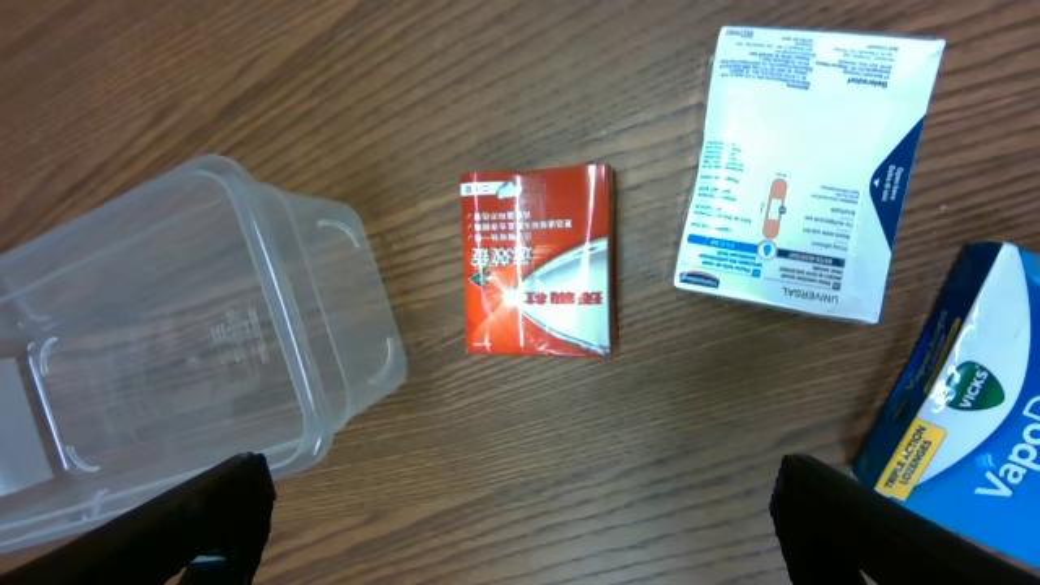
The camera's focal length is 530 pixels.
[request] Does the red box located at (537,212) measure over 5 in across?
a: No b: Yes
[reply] a: No
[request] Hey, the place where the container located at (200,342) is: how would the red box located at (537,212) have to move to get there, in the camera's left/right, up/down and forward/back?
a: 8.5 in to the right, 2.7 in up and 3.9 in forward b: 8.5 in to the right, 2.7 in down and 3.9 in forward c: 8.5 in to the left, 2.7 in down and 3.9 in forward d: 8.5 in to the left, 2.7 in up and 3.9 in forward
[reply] c: 8.5 in to the left, 2.7 in down and 3.9 in forward
